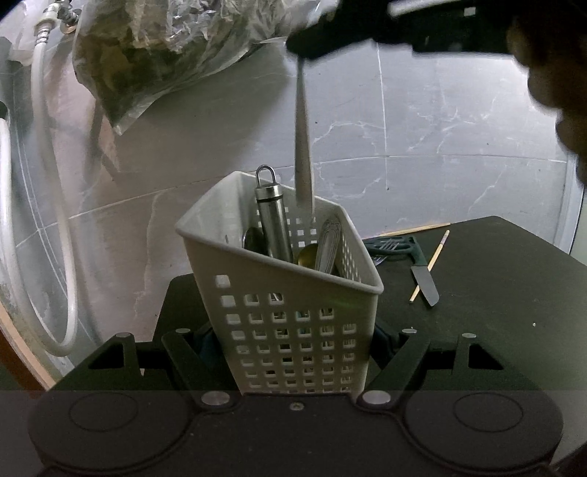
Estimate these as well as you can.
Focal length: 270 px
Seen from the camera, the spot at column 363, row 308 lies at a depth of 10.4 cm.
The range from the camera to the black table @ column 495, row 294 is 28.7 cm.
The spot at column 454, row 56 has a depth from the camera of 34.9 cm.
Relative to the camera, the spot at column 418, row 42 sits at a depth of 10.0 cm.
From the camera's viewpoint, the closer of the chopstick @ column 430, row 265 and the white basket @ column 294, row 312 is the white basket.
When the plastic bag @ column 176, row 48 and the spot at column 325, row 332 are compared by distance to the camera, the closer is the spot at column 325, row 332.
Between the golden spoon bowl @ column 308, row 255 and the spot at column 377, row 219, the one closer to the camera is the golden spoon bowl @ column 308, row 255.
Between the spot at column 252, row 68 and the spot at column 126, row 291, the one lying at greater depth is the spot at column 126, row 291.
